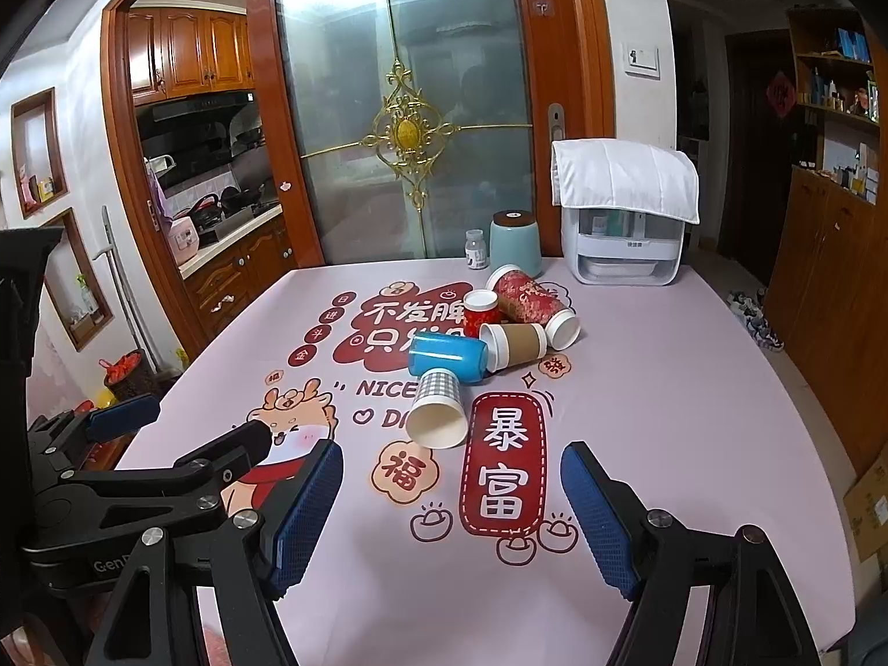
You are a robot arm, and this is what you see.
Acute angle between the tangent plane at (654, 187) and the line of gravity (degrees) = 25
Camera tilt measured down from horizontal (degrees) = 34
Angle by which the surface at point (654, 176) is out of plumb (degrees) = 35
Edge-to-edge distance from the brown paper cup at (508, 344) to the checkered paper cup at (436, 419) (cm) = 7.2
